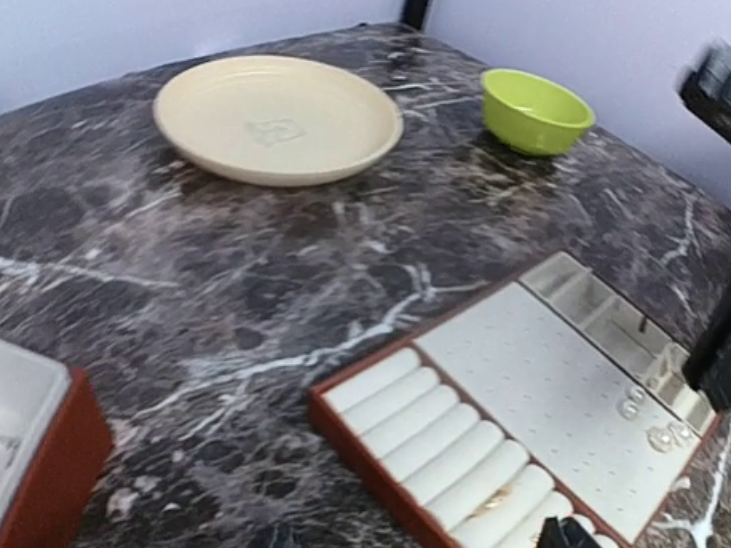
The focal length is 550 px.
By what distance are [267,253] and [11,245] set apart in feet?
0.556

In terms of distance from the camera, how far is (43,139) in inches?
15.12

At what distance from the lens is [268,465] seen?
238mm

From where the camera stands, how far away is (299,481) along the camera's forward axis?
235mm

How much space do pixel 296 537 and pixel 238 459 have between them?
0.148 ft

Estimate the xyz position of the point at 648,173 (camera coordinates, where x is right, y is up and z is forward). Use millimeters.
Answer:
(305, 108, 530)

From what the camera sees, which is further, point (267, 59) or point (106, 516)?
point (267, 59)

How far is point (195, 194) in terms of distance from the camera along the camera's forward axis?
1.204ft

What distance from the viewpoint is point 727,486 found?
0.851ft

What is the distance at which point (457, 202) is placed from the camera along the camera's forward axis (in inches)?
16.36

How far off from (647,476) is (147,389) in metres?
0.250

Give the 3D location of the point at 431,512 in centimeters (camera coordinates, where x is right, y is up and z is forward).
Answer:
(2.6, -9.7, 20.9)

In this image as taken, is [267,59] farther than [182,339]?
Yes

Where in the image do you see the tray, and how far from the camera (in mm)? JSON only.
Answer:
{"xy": [549, 368], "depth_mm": 278}

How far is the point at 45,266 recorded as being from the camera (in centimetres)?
29.5

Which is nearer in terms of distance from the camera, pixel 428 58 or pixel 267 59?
pixel 267 59

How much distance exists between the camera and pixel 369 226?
1.232 ft

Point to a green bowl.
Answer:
(535, 109)

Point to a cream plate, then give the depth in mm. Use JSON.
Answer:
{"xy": [278, 117], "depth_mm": 452}

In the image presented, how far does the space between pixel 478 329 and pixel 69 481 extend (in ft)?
0.700
